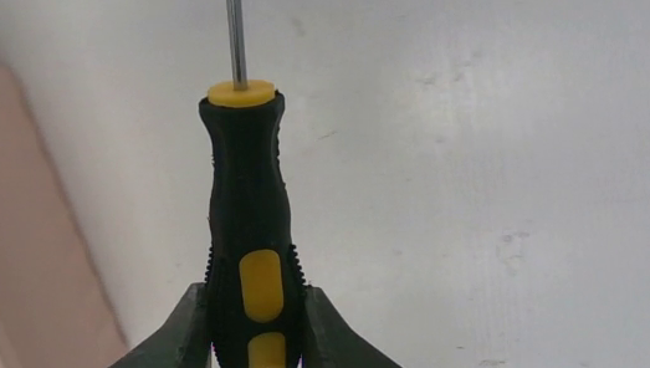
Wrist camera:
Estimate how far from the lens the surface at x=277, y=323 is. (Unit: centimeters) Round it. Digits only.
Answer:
13
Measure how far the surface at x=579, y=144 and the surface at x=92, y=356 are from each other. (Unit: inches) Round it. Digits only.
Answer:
13
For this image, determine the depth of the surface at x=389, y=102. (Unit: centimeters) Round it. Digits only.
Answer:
34
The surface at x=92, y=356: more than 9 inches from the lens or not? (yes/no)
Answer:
yes
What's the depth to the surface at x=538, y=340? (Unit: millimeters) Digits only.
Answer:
376
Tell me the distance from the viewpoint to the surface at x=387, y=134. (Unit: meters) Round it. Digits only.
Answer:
0.35
